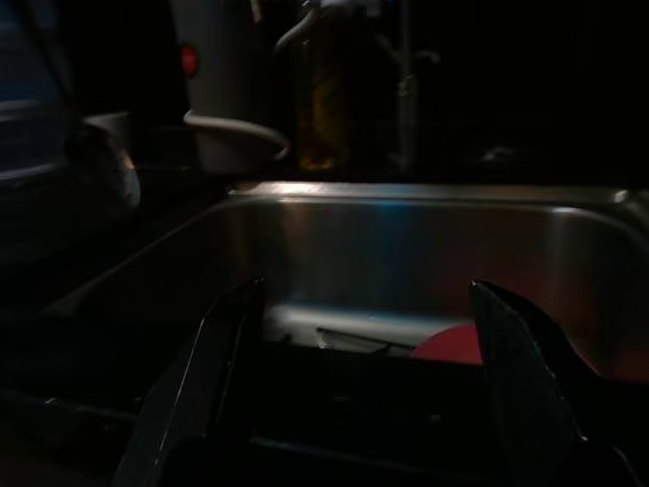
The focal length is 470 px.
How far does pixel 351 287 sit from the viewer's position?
654mm

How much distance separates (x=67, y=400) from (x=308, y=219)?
425 mm

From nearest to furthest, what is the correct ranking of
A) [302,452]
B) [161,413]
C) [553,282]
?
[161,413]
[302,452]
[553,282]

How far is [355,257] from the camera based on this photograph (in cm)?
63.4

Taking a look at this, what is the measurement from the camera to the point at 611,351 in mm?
473

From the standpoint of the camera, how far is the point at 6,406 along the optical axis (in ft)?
0.797

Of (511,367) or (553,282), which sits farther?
(553,282)

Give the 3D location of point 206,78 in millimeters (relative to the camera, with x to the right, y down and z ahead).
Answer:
(-153, -215, 602)

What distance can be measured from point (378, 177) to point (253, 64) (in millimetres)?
221

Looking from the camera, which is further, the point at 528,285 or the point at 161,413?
the point at 528,285

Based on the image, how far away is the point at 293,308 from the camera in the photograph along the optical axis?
0.681 metres

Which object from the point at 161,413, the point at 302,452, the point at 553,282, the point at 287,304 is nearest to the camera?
the point at 161,413

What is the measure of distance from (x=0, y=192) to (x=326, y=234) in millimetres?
447

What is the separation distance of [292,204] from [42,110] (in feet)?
1.314

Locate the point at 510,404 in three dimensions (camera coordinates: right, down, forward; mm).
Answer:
(35, 30, 89)

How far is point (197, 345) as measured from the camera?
83mm

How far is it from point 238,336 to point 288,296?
0.597m

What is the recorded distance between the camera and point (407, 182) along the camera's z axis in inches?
24.00

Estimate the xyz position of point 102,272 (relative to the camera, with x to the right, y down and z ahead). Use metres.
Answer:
(-0.209, 0.027, 0.446)

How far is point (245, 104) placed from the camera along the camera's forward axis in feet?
2.029

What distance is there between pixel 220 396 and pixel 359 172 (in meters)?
0.586

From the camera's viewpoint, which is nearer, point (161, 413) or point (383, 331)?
point (161, 413)

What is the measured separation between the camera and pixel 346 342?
64.2 cm
